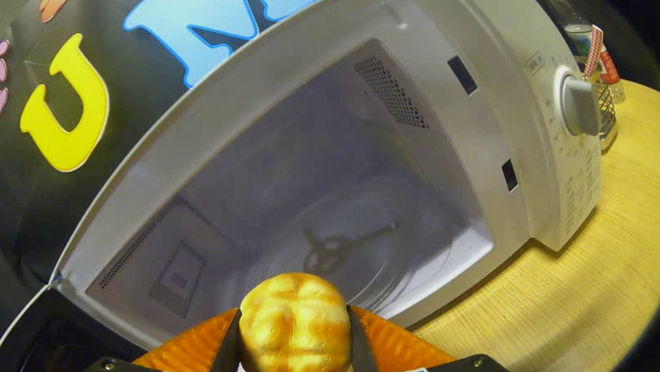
Which is the more faraway one, the bread roll located at x=296, y=343 or the spot at x=466, y=347? Tell me briefly.
Answer:
The spot at x=466, y=347 is the more distant one.
Estimate the distance between the camera and the spot at x=286, y=283. Tell me briefly.
Answer:
Roughly 12.8 centimetres from the viewpoint.
I'm trying to tell which is farther from the camera, the spot at x=432, y=313 or the spot at x=416, y=58. Tell me briefly.
Answer:
The spot at x=432, y=313, I'd say.
